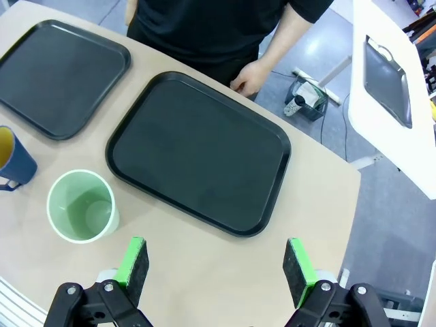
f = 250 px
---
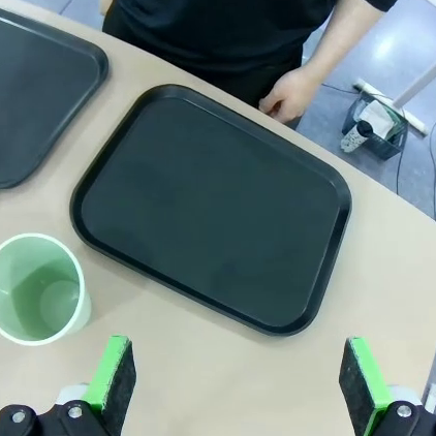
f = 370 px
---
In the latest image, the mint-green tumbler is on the left.
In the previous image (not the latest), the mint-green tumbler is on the left.
